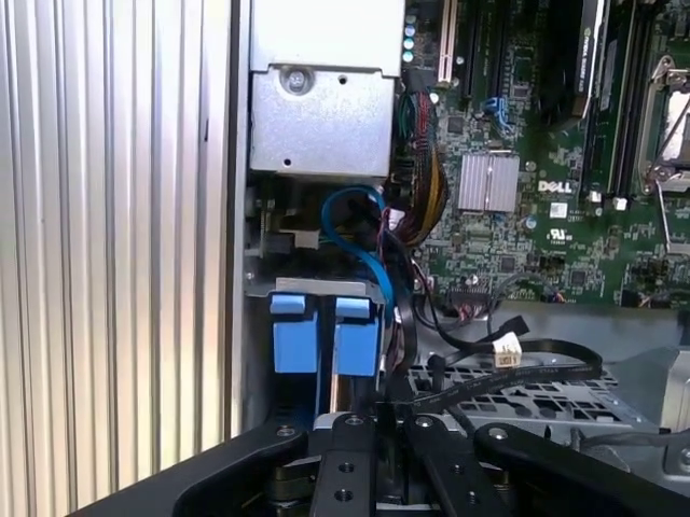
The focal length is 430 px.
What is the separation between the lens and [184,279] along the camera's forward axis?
0.365m

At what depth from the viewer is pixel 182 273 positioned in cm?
36.5

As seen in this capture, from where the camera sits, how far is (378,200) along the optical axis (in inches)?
9.90

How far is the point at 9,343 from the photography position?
14.77 inches

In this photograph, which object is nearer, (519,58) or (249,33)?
(249,33)

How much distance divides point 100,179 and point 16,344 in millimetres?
169

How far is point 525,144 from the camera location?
326 mm

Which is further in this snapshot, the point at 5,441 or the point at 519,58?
the point at 5,441

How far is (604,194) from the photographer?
313 mm

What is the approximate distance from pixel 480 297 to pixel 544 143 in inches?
5.08

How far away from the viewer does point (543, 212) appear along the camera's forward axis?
1.094 feet

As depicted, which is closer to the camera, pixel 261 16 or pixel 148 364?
pixel 261 16

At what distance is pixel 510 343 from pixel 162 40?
1.196ft

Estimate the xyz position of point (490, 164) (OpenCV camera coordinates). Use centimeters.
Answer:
(10.9, -7.5, 32.2)

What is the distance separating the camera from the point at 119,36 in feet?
1.115

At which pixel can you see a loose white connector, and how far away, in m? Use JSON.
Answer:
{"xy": [506, 347], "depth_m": 0.323}

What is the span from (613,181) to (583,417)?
17.2 cm

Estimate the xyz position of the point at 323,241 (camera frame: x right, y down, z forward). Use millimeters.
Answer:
(-13, -13, 266)
